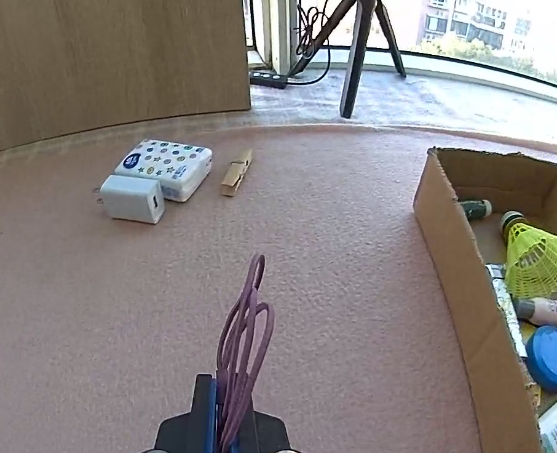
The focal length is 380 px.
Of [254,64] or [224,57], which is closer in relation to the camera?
[224,57]

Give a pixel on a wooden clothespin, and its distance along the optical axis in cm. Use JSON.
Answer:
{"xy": [237, 173], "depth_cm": 33.9}

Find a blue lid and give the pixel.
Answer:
[556,355]

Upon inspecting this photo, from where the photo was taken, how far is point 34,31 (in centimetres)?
34.0

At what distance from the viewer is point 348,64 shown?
1.390 feet

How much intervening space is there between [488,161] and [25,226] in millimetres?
427

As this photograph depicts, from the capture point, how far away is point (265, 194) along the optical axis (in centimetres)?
33.4

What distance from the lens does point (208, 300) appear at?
10.09 inches

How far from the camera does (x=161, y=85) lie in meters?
0.413

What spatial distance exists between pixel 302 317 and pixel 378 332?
0.053m

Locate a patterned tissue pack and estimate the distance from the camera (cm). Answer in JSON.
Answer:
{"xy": [166, 165], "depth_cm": 31.7}

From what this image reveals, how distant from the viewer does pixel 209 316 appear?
0.811 ft

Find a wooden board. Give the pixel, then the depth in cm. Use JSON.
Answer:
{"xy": [52, 14], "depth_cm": 33.5}

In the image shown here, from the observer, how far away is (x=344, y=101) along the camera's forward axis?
43.5 centimetres

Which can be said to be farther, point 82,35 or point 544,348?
point 82,35

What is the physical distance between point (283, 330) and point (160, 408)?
0.306ft

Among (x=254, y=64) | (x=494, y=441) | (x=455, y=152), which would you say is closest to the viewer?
(x=494, y=441)

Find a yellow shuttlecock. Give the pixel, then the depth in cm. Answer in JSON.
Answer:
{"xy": [533, 254], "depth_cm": 24.1}

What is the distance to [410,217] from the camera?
320 mm

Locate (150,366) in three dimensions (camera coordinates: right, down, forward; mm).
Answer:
(-80, 88, 219)

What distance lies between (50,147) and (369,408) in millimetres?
447

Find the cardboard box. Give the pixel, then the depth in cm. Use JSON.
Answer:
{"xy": [447, 259], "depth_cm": 25.8}

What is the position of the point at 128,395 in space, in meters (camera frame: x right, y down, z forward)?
(-0.091, 0.103, 0.204)
